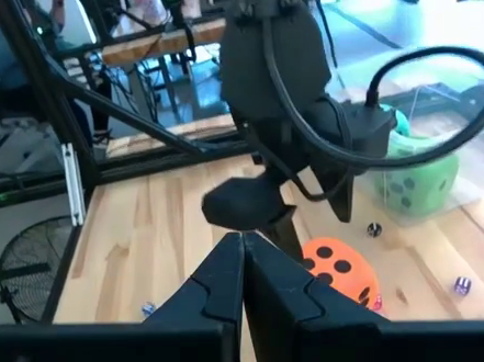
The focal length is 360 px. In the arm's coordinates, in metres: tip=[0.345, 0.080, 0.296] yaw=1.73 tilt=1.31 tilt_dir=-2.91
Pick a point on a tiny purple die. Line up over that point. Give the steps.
Tiny purple die: pixel (462, 285)
Spot straight below the gripper: below the image
Offset right in the image ≈ 0.196 m
Offset up in the image ≈ 0.180 m
Image right, in the arm's axes = (cos(yaw), sin(yaw)) = (cos(1.73), sin(1.73)) = (-0.159, 0.987)
Image up, in the arm's axes = (-sin(yaw), cos(yaw)) = (-0.987, -0.159)
Move = offset right * image right + offset up * image up = 0.196 * (-0.159, 0.987) + 0.180 * (-0.987, -0.159) = (-0.209, 0.165) m
Goal = tip + move = (0.345, 0.080) + (-0.209, 0.165) = (0.136, 0.245) m
Distance to move = sqrt((-0.209)^2 + 0.165^2) = 0.266 m
Lined up to begin with (within 0.02 m)? 0.266 >= 0.02, so no
